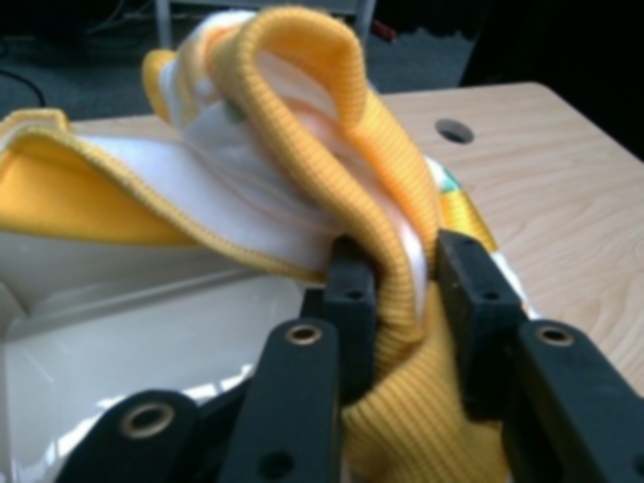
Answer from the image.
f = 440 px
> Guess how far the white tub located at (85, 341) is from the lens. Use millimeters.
269
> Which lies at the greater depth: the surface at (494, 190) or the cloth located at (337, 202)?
surface at (494, 190)
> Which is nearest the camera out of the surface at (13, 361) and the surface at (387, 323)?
surface at (387, 323)
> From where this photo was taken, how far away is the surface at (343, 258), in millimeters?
95
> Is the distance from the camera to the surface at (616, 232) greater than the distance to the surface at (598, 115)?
No
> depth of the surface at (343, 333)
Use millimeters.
79
